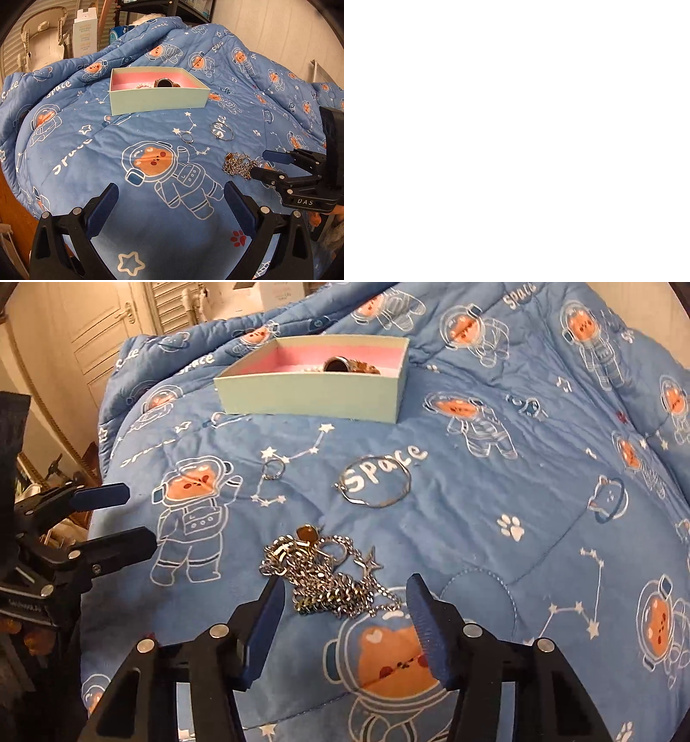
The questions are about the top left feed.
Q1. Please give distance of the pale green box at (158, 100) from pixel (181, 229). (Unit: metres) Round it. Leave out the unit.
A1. 0.21

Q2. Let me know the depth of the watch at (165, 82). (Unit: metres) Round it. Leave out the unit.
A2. 0.28

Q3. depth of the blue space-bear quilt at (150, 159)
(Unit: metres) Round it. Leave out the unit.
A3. 0.16

